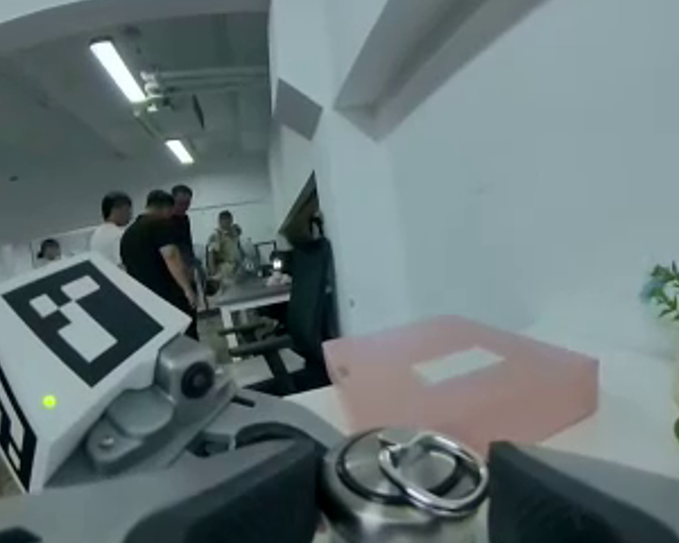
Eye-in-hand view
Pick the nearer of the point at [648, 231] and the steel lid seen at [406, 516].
The steel lid seen at [406, 516]
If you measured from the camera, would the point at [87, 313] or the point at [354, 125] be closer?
The point at [87, 313]
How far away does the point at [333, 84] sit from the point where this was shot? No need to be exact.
Roughly 115 cm
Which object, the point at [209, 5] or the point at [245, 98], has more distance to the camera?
The point at [245, 98]
